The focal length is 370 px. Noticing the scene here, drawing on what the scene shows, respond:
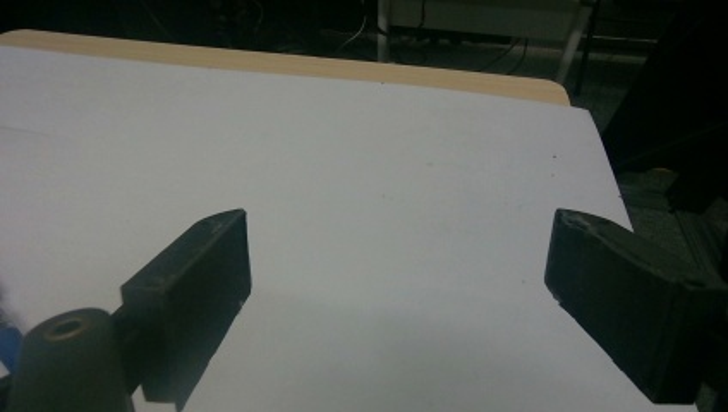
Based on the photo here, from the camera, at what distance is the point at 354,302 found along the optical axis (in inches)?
8.19

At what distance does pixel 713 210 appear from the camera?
44.59 inches

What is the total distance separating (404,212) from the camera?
0.841 feet

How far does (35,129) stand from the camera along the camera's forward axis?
13.23 inches

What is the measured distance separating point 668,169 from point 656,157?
0.055 meters

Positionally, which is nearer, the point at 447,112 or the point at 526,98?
the point at 447,112

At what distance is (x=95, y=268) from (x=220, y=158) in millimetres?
118

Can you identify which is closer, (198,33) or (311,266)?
(311,266)

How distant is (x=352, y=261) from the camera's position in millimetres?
228

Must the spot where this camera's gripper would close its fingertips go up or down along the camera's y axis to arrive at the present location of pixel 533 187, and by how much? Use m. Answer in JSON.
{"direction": "up", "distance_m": 0.022}

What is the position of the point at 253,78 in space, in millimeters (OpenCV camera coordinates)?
(-117, -138, 400)

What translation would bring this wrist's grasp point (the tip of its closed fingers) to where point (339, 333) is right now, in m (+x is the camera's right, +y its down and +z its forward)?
(-0.021, 0.059, 0.083)

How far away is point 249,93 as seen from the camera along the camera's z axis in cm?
37.6

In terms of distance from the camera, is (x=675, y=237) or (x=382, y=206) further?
(x=675, y=237)

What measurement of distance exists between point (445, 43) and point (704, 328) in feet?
6.926

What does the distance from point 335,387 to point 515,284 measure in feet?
0.382

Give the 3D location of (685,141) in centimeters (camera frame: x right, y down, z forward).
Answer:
(91.5, -18.4, 104.5)

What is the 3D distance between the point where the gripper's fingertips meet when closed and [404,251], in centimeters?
12.3

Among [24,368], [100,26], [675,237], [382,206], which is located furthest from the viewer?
[100,26]

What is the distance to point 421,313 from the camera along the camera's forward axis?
203 mm

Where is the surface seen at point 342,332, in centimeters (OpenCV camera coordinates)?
(-1.0, 6.6, 19.6)

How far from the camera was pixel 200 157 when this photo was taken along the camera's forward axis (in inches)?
11.91

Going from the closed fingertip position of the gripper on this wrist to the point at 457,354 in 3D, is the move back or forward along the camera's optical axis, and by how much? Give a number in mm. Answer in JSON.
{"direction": "forward", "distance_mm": 75}

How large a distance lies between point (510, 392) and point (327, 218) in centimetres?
14.6

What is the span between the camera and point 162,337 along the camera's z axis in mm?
62

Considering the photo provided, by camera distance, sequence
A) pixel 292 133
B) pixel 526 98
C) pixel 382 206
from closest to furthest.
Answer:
pixel 382 206 → pixel 292 133 → pixel 526 98

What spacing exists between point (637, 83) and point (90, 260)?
1.317m
